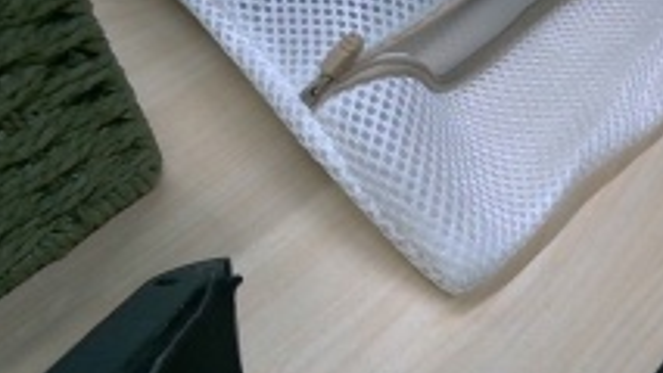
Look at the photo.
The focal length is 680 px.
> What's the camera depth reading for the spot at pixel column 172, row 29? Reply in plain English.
Depth: 11.3 in.
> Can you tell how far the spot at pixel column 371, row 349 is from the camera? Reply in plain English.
It's roughly 7.6 in from the lens.
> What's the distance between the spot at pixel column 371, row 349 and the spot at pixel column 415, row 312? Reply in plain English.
About 0.7 in, straight-line.
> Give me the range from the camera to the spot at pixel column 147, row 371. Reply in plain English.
That's 2.9 in.
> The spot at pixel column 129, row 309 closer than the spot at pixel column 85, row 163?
Yes
